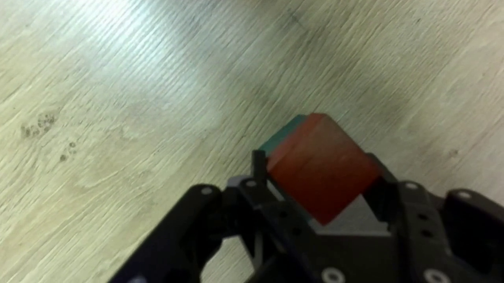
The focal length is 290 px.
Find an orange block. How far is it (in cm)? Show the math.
Pixel: (323, 169)
Edge pixels: (289, 135), (353, 200)
Size in the image = sqrt((353 - 289)**2 + (200 - 135)**2) = 91 px
Actual size ~ 4.6 cm
Depth = focal length * actual size / size in the image = 290 * 4.6 / 91 = 14.7 cm
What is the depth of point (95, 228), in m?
0.222
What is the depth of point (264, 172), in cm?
13.8
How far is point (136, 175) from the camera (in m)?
0.221
